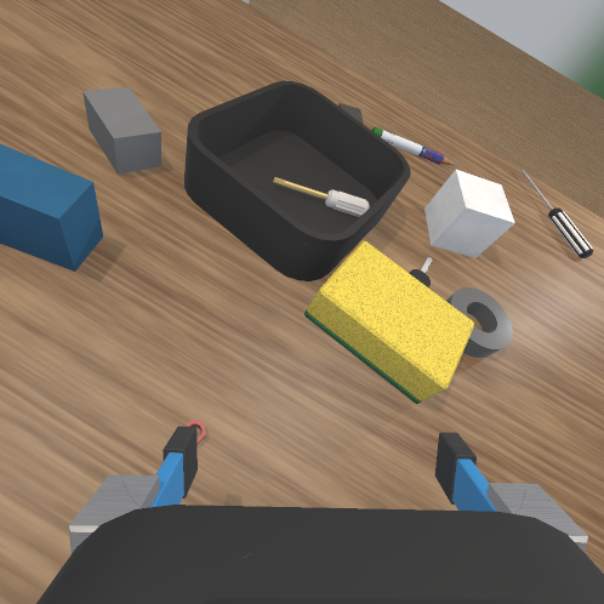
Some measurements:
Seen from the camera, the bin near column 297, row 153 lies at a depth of 40.8 centimetres.
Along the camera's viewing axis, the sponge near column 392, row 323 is 27.8 centimetres out.
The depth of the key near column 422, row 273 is 37.1 centimetres.
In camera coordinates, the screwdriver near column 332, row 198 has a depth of 36.5 centimetres.
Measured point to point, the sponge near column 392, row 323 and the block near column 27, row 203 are 24.6 centimetres apart.
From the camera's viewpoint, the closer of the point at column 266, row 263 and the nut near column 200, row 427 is the nut near column 200, row 427.
